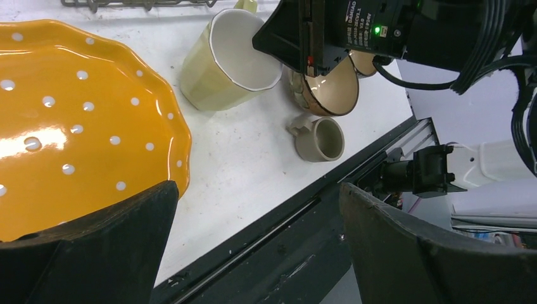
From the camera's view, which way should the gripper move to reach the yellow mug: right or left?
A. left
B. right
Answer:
A
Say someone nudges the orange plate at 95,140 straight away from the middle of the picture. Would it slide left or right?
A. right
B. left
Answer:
B
